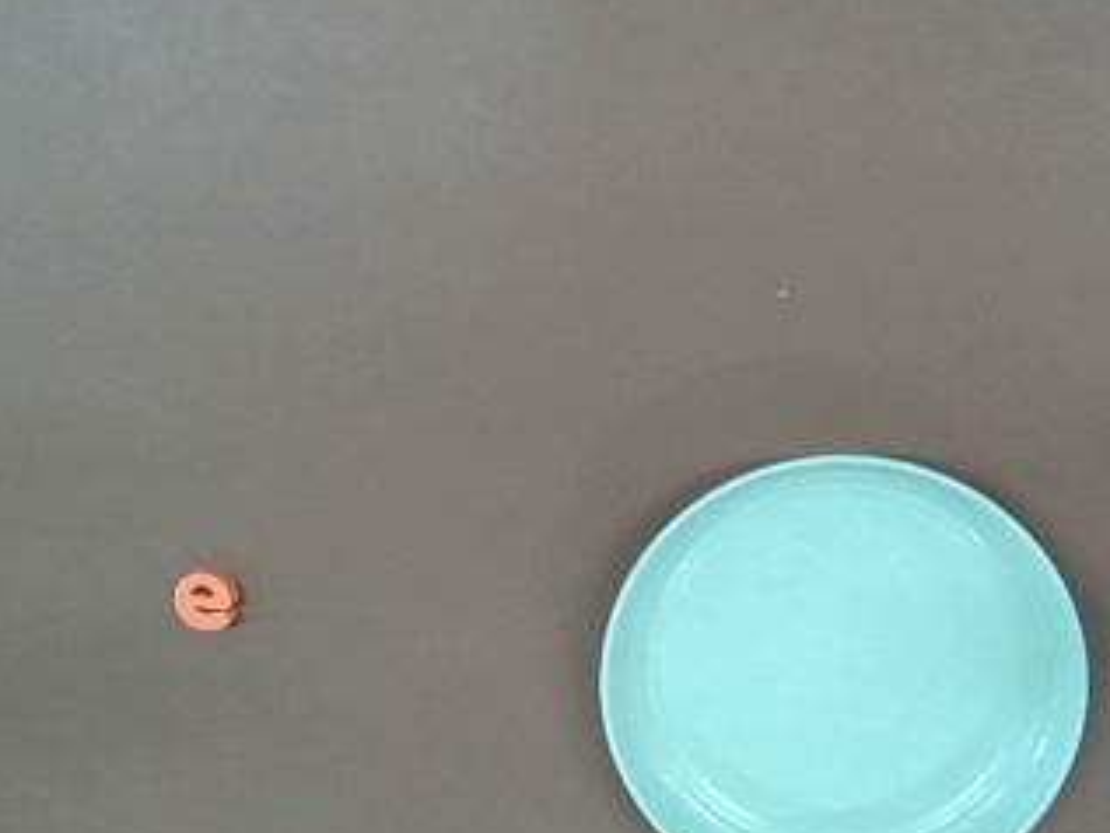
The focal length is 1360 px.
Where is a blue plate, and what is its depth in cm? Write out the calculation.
Pixel: (842, 694)
Edges: (604, 682), (1087, 682)
Apparent size = 1087 - 604 = 483 px
Physical size ~ 19.7 cm
Depth = focal length * physical size / apparent size = 1360 * 19.7 / 483 = 55.5 cm
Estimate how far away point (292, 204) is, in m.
0.544
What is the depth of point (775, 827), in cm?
58.1
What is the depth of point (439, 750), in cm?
59.0
